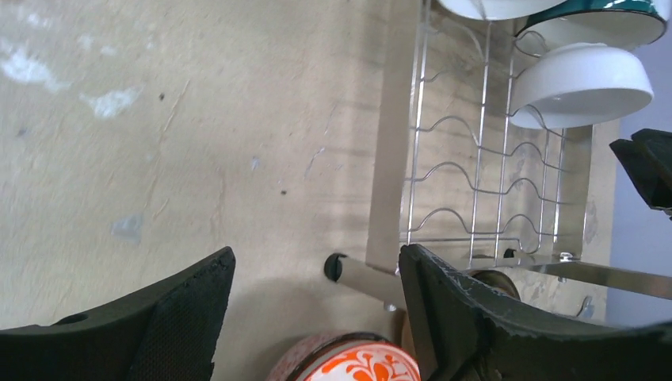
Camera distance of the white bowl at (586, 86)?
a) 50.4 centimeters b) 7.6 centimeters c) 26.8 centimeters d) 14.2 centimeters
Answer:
c
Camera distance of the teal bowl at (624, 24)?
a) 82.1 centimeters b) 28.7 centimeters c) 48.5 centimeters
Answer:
b
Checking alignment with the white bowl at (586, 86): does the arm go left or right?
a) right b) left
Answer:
a
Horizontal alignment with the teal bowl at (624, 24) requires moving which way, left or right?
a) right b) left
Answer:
a
